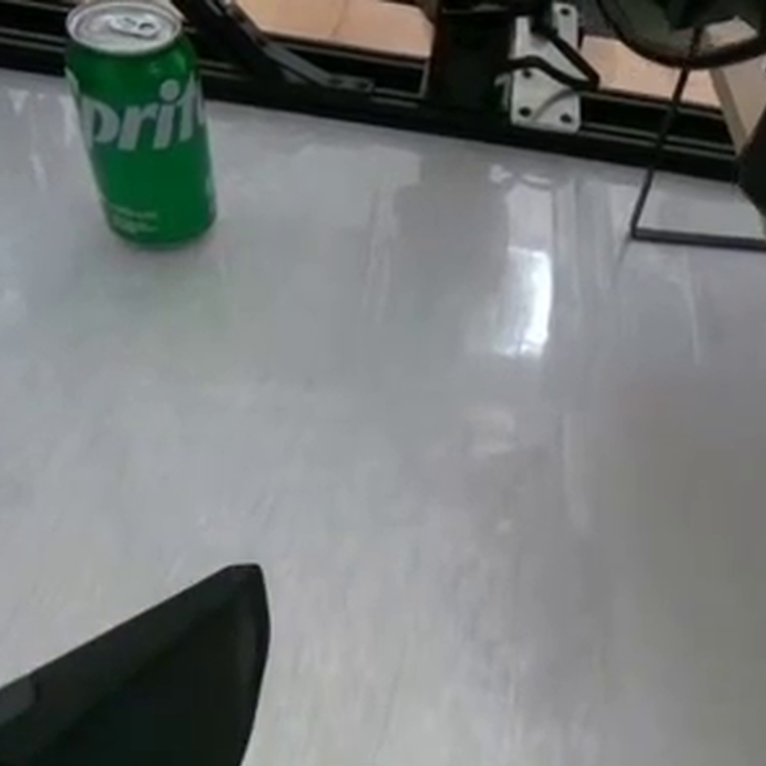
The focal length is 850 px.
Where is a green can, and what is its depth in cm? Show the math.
Position in the image: (134, 79)
Opposite edges: (83, 132), (201, 111)
Size in pixels = sqrt((201 - 83)^2 + (132 - 111)^2) = 120 px
Real size: about 6.3 cm
Depth = focal length * real size / size in pixels = 850 * 6.3 / 120 = 44.6 cm
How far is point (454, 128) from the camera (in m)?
0.623
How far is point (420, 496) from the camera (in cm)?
43.4
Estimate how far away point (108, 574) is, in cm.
38.7
